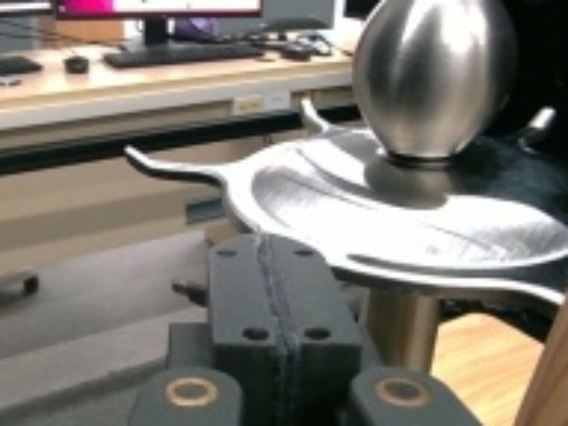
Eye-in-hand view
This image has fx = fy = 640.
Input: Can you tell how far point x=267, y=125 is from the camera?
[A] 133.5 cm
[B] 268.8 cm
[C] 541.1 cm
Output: A
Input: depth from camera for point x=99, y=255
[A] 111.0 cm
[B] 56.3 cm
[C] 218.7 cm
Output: C
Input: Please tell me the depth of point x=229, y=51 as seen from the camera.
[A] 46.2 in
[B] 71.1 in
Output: B
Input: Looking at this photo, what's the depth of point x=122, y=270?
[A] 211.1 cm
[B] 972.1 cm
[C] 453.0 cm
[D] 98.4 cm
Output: A
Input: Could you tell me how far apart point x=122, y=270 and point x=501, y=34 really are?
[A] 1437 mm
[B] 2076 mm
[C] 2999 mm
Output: B
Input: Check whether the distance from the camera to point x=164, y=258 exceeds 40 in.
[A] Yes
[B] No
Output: A
